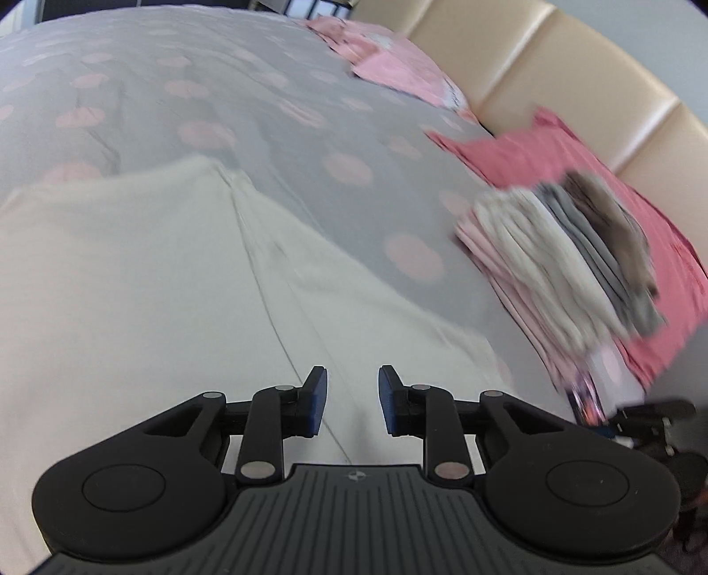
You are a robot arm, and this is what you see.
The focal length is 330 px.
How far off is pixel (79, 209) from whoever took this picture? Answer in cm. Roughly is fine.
20 cm.
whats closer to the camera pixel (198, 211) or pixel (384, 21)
Pixel (198, 211).
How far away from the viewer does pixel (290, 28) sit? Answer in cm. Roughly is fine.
85 cm.
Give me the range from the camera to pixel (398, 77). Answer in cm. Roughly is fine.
76 cm.
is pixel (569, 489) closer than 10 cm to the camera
Yes.
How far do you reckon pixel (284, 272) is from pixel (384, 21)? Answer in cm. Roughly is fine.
141 cm.
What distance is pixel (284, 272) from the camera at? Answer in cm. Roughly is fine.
26 cm.
